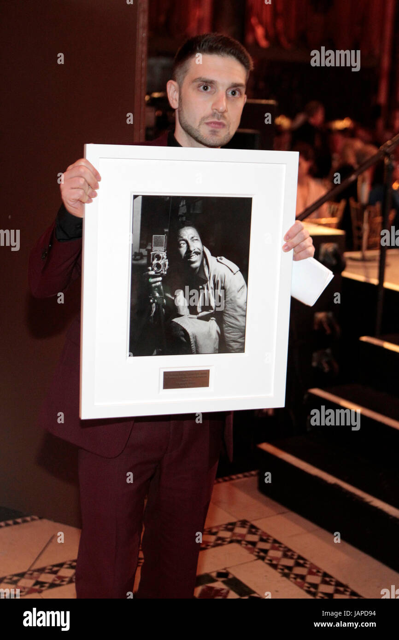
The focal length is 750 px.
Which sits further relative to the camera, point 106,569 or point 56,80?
point 56,80

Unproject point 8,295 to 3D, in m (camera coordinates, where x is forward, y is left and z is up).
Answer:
(3.32, 0.85, 0.11)

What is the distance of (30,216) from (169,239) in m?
1.60

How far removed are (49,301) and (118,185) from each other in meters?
1.60

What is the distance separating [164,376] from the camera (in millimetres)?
1742

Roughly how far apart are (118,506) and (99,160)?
921 millimetres

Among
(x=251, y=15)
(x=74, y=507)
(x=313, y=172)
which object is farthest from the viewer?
(x=251, y=15)

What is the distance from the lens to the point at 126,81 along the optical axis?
110 inches

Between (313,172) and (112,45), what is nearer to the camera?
(112,45)

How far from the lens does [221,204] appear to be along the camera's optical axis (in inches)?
67.6

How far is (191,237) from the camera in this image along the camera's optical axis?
1.72 meters

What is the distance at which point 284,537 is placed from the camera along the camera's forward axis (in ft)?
11.0

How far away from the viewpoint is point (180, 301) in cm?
174

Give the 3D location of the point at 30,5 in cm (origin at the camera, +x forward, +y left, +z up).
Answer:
(295, 67, 124)

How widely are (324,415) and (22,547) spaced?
1.65m

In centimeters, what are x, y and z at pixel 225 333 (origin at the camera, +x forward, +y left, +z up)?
(179, -6, -3)

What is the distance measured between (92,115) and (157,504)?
1543mm

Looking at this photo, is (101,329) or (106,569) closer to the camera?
(101,329)

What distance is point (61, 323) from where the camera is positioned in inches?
124

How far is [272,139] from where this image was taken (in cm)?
416

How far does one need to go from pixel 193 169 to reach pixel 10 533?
2226mm

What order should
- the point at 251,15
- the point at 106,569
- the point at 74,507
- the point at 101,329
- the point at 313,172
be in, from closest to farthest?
the point at 101,329 → the point at 106,569 → the point at 74,507 → the point at 313,172 → the point at 251,15

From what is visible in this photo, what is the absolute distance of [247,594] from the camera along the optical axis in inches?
112
